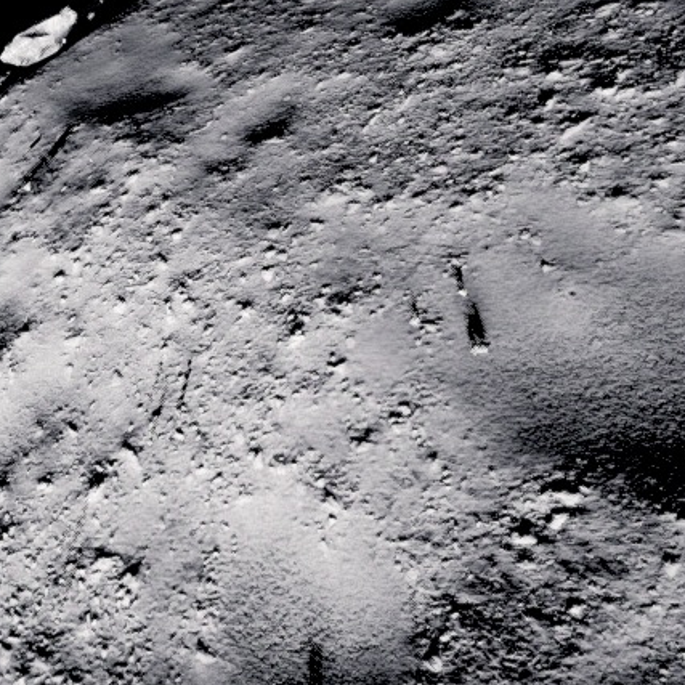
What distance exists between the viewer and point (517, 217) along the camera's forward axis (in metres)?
2.49

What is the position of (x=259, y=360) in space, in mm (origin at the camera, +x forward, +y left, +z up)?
(2526, 421, -82)

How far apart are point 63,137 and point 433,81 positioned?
2.86 m

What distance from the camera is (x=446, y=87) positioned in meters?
3.03

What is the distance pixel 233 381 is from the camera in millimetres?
2541

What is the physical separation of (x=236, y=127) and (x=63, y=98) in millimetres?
1918

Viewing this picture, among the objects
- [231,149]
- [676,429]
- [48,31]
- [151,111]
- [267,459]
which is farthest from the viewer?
[48,31]

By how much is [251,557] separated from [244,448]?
0.46 m

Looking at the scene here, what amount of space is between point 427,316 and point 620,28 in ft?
6.94

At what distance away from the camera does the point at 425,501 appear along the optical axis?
6.74 feet

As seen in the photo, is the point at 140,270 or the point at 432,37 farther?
the point at 432,37

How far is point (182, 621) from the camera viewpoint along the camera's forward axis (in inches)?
88.1

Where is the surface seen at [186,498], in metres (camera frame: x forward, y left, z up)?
(2.42, 0.74, -0.73)

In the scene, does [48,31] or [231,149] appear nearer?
[231,149]

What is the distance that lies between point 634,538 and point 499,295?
1030mm

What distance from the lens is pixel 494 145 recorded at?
2.73 m

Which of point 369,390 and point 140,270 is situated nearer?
point 369,390

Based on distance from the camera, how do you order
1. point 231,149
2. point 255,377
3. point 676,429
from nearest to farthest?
point 676,429, point 255,377, point 231,149

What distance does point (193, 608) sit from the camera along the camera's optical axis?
2237 mm

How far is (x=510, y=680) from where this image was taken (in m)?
1.79

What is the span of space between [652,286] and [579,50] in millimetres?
1596

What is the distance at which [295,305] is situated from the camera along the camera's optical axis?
2.55 meters

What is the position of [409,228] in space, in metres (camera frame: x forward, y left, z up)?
(2.61, -0.33, 0.58)
